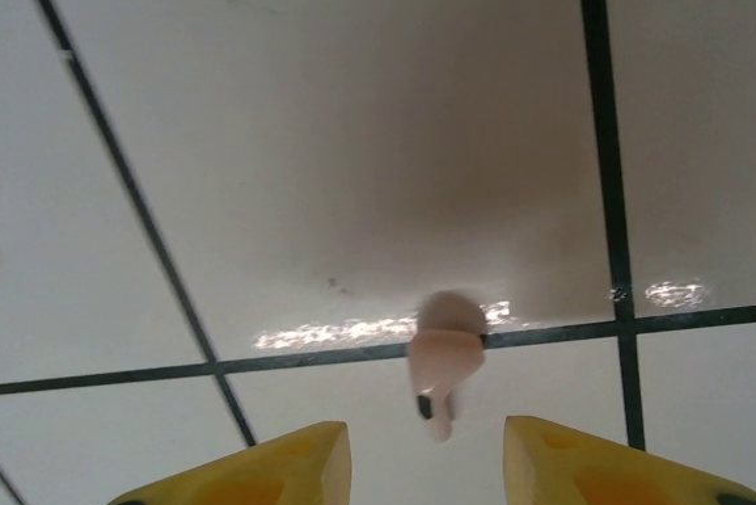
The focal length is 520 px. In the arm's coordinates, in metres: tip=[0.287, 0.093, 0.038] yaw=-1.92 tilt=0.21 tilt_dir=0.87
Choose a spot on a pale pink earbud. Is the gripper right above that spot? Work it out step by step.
Pale pink earbud: at (444, 358)
Spot straight below the gripper: (443, 377)
Error right in the image ≈ 0.001 m
Error up in the image ≈ 0.004 m
Image right, in the arm's axes = (cos(yaw), sin(yaw)) = (cos(-1.92), sin(-1.92)) = (-0.342, -0.940)
Image up, in the arm's axes = (-sin(yaw), cos(yaw)) = (0.940, -0.342)
Move = error right * image right + error up * image up = 0.001 * (-0.342, -0.940) + 0.004 * (0.940, -0.342) = (0.003, -0.002) m
Goal = tip + move = (0.287, 0.093) + (0.003, -0.002) = (0.290, 0.091) m
Length of the move = sqrt(0.003^2 + (-0.002)^2) = 0.004 m
Lined up (within 0.02 m)? 0.004 < 0.02, so yes
